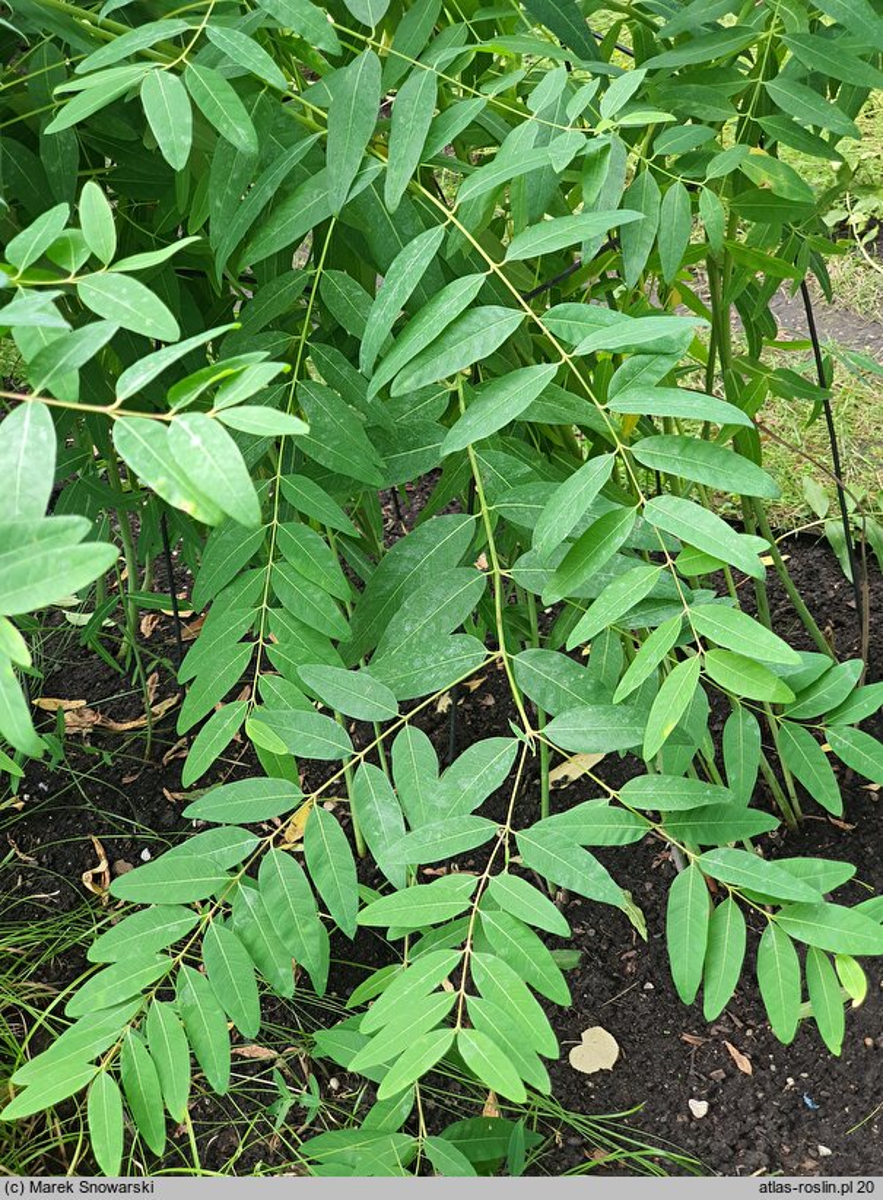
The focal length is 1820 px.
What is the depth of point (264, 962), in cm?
121.6
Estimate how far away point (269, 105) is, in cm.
123.6
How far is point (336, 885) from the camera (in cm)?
120.5
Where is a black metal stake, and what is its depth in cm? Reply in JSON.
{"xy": [835, 454], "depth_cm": 170.6}
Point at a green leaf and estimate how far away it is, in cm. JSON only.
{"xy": [351, 123], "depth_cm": 120.1}
